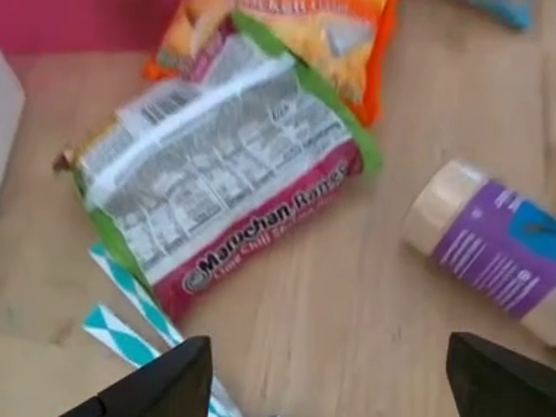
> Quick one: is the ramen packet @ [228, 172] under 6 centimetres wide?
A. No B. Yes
A.
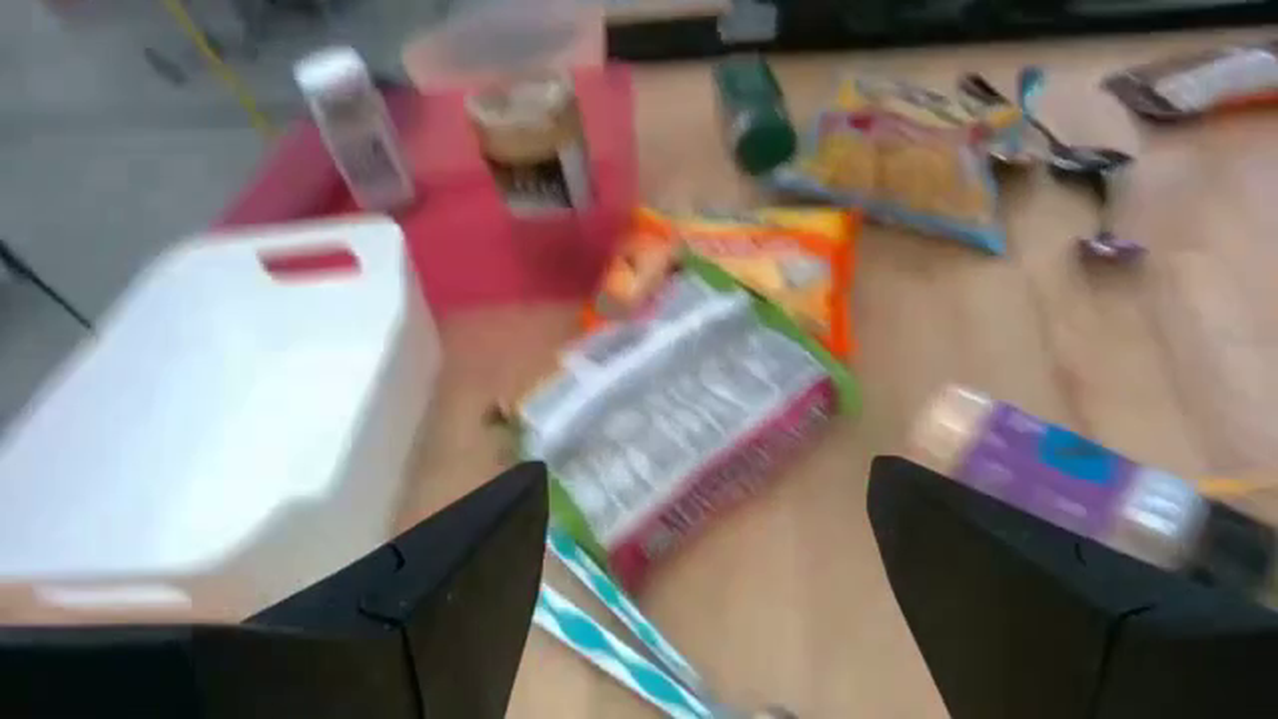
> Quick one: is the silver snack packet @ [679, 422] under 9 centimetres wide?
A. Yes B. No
B.
